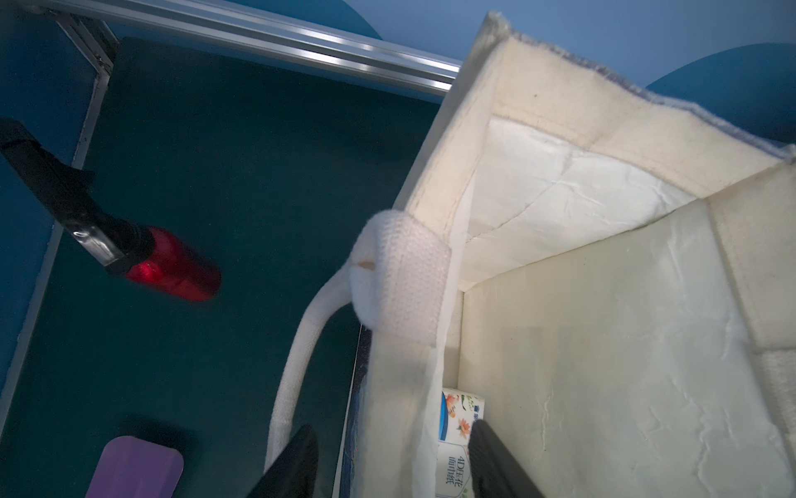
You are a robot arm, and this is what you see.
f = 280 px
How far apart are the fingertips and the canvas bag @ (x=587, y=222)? 162 millimeters
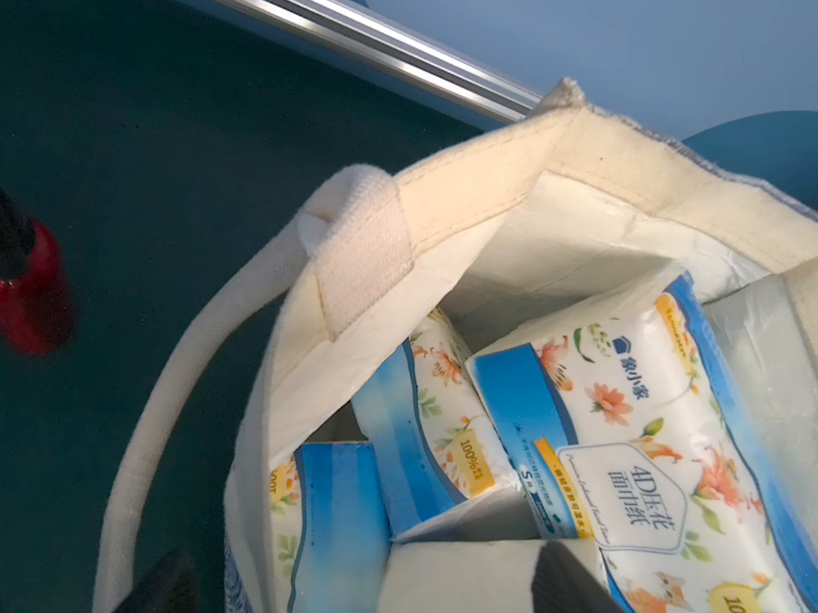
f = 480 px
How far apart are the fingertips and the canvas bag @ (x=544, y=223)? 156 millimeters
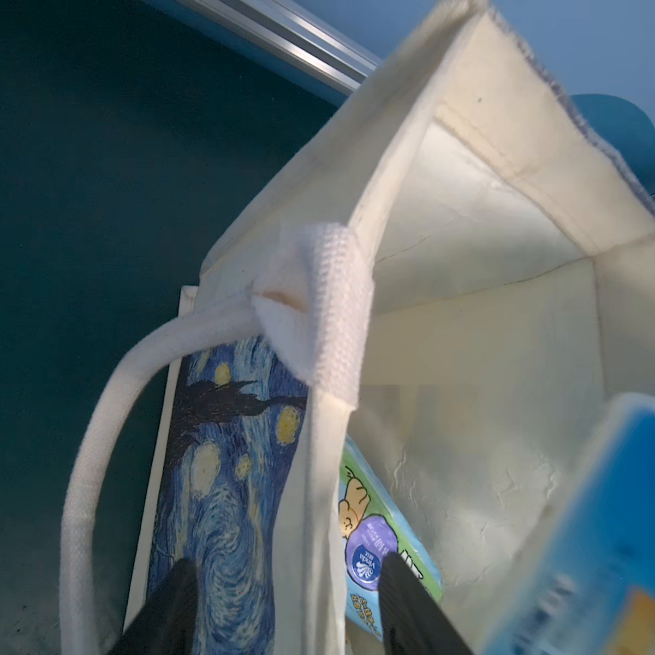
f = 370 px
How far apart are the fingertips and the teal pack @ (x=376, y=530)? 151 millimeters
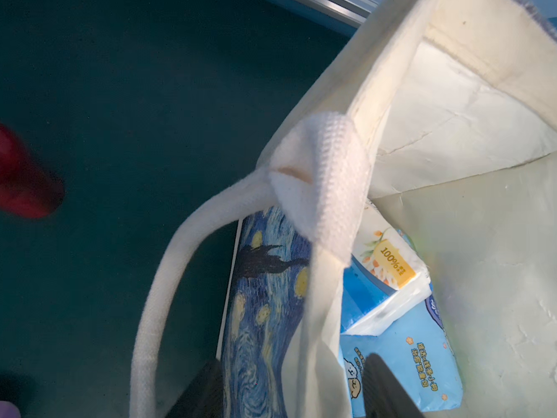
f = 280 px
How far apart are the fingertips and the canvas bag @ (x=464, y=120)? 149 millimeters
